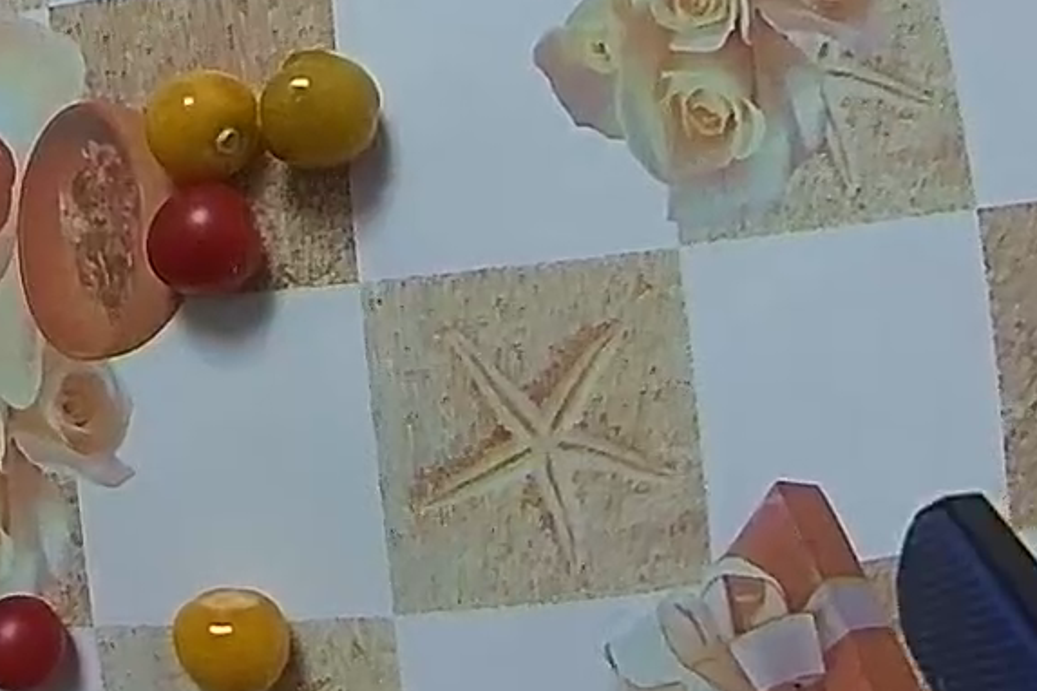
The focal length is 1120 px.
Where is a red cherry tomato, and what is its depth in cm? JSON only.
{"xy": [207, 250], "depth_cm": 20.2}
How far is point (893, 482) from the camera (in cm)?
19.8
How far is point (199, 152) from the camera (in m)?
0.205
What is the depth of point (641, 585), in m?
0.201
